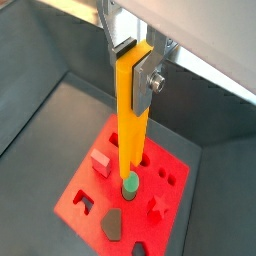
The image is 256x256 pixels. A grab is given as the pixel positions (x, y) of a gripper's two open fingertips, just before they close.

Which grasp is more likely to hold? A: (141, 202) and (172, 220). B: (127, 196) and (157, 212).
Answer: A

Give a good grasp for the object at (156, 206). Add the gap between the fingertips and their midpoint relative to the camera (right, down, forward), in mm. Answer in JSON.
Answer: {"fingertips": [[147, 194], [165, 225]], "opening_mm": 55, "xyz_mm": [65, 127, 322]}

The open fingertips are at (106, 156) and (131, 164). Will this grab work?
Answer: No

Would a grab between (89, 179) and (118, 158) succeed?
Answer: Yes

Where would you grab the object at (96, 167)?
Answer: [[100, 147], [101, 185]]

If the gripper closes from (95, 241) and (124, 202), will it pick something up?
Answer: Yes

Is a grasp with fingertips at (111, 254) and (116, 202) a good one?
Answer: Yes

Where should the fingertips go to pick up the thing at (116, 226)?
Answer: [[96, 229], [126, 223]]

